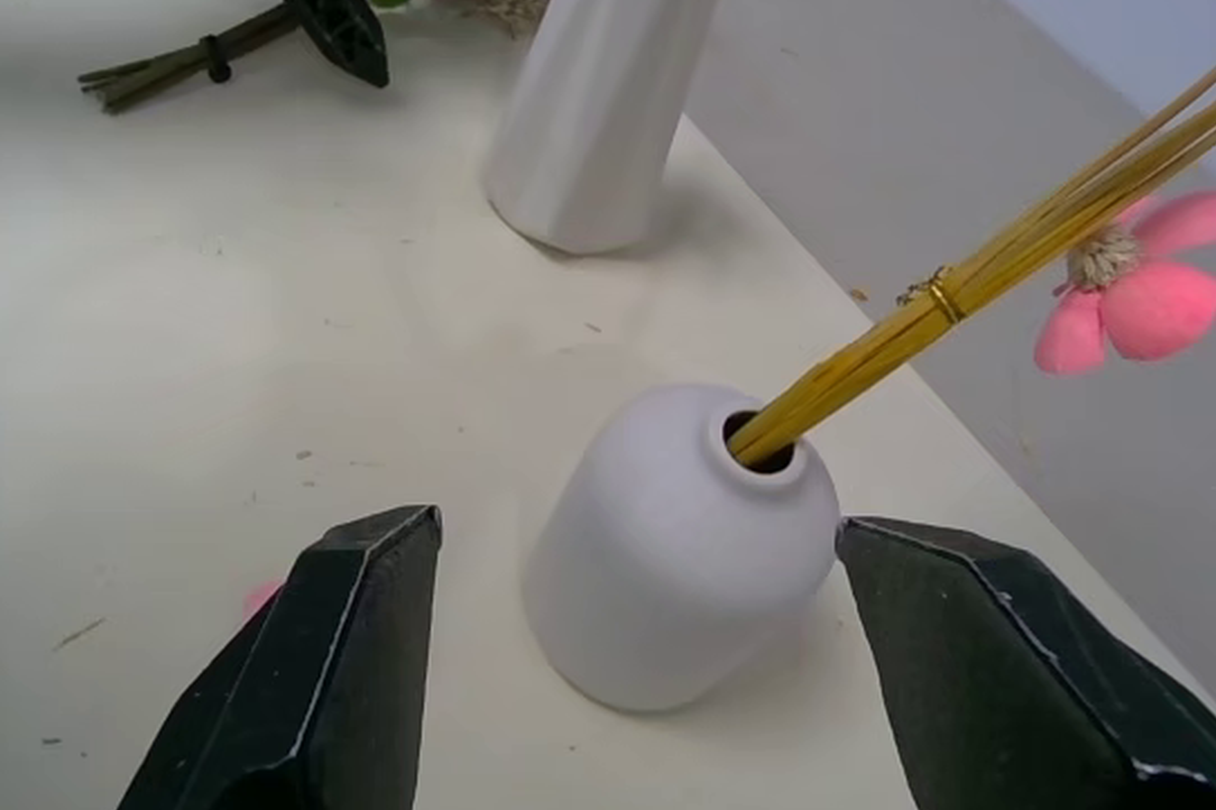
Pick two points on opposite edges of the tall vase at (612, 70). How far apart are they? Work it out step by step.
Physical span: about 5.9 cm
Edge pixels: (532, 47), (685, 91)
Apparent span = sqrt((685 - 532)^2 + (91 - 47)^2) = 159 px
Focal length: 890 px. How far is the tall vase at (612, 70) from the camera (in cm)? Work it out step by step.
Depth = focal length * physical span / apparent span = 890 * 5.9 / 159 = 33.0 cm
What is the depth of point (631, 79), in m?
0.315
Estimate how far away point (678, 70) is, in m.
0.322
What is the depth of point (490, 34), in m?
0.449
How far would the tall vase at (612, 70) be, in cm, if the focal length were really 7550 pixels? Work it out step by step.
Depth = focal length * physical span / apparent span = 7550 * 5.9 / 159 = 280.2 cm
